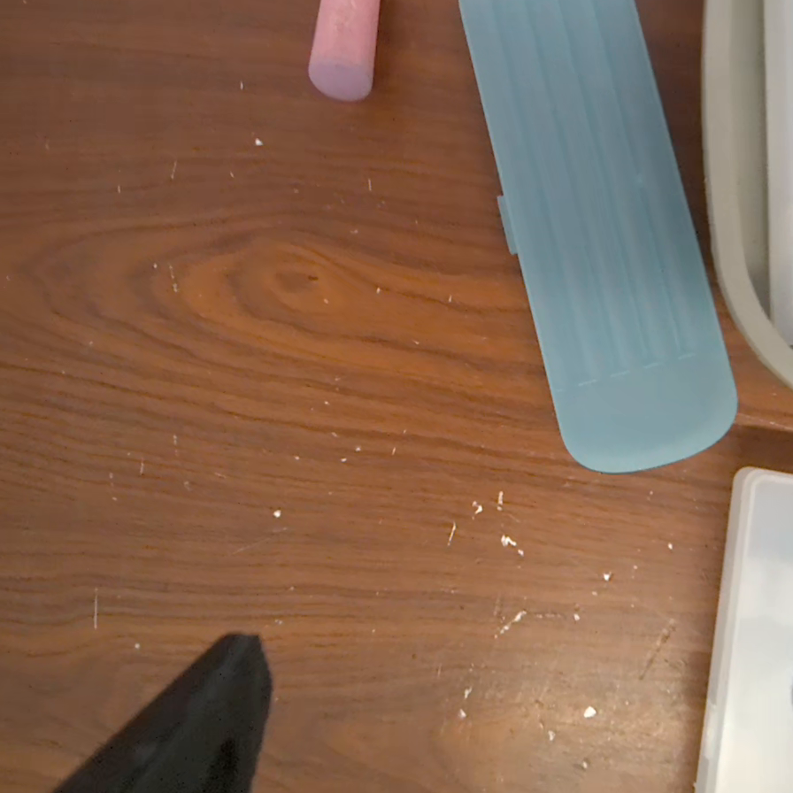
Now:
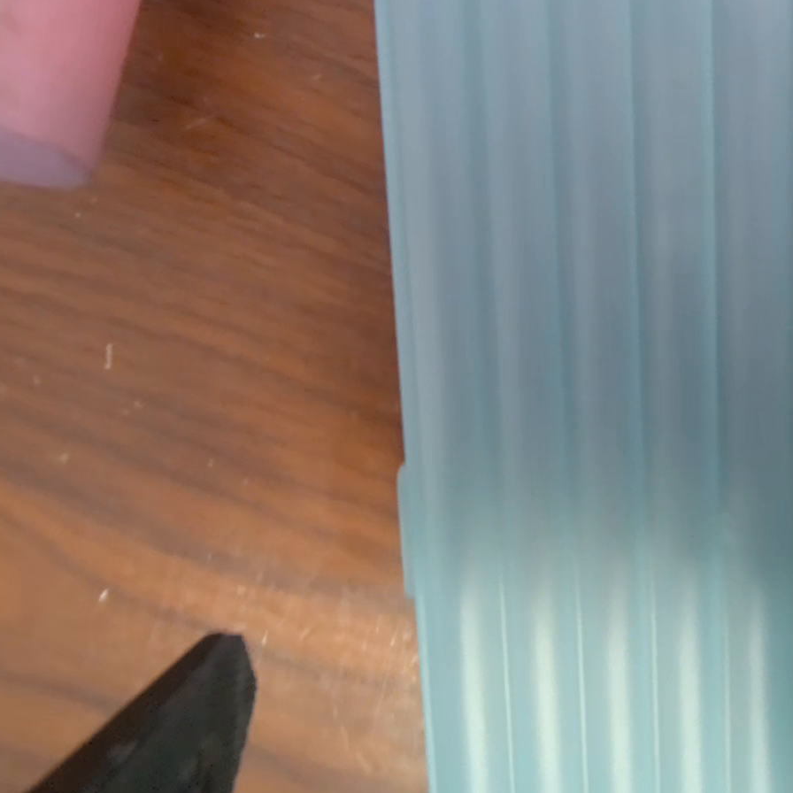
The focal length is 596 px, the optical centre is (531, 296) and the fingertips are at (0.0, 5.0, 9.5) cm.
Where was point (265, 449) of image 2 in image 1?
[439, 210]
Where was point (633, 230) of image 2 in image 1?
[577, 81]
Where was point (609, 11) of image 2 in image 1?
out of view
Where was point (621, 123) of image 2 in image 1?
[563, 42]
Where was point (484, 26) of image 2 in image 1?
[501, 7]
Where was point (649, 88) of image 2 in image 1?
[571, 25]
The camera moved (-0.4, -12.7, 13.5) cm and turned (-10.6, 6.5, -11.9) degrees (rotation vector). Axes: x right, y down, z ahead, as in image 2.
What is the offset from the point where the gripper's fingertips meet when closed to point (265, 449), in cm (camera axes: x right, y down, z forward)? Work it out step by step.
Match in image 1: (439, 210)
Lens distortion: small
Without the rotation = (439, 210) rotated by (10.6, -6.5, 11.9) degrees = (396, 64)
Shift in y = 64 − 449 = -385 px
Pixels from centre = 64 − 296 = -232 px
Depth = (focal length × move down − pixels from centre × move ahead) / shift = (596 × (-12.7) − (-232) × 13.5) / (-385) = (-7569.2 − (-3132)) / (-385) = -4437.2 / (-385) = 11.5 cm
Right of the camera ≈ -5.1 cm
Down from the camera ≈ 2.7 cm
Offset = (right, down, depth) − fingertips = (-5.1, 2.7, 11.5) − (0.0, 5.0, 9.5) = (-5.1, -2.3, 2.0) cm
Is that point where the fingertips would close? no
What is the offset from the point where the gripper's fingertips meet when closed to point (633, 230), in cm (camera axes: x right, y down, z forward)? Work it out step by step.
Match in image 1: (577, 81)
Lens distortion: small, but non-square pixels can throw off triangulation
Depth ≈ 10.9 cm
Right of the camera = (x − centre x) × depth / focal length = (633 − 531) × 10.9 / 596 = 1.9 cm
Down from the camera = (y − centre y) × depth / focal length = (230 − 296) × 10.9 / 596 = -1.2 cm
Offset = (right, down, depth) − fingertips = (1.9, -1.2, 10.9) − (0.0, 5.0, 9.5) = (1.9, -6.2, 1.4) cm
Is that point where the fingertips would close? no
